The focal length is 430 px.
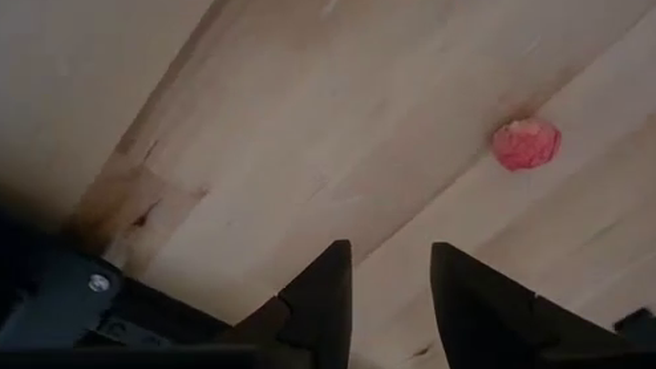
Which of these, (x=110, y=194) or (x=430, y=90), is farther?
(x=110, y=194)

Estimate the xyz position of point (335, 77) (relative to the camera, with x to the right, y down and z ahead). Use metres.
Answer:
(0.003, -0.046, 0.186)

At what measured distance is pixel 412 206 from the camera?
22.4 centimetres

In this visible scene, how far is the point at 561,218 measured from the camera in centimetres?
23.3

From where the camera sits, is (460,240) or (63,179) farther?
(460,240)

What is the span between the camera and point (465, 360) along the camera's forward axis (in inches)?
3.18

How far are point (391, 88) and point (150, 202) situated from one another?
128mm

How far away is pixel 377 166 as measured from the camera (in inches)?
8.28

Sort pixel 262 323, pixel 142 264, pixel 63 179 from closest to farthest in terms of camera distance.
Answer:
pixel 262 323
pixel 63 179
pixel 142 264

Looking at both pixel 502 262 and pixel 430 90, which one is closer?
pixel 430 90

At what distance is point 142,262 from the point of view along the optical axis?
0.235 metres

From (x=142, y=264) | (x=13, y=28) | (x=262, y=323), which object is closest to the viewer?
(x=262, y=323)

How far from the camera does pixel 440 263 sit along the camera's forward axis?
94mm

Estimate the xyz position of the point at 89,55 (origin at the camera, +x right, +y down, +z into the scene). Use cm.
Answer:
(-9.5, -5.2, 17.7)

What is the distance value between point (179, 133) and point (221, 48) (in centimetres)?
4.4

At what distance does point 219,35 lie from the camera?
0.572 ft

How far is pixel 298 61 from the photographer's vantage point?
0.595 ft

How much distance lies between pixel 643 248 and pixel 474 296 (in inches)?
9.52

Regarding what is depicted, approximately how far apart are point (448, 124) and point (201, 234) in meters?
0.136

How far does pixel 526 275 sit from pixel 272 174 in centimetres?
16.6

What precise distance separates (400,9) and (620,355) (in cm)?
15.8

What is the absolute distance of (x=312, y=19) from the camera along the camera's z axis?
0.173 meters

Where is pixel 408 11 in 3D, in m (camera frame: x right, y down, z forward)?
(0.032, -0.070, 0.172)
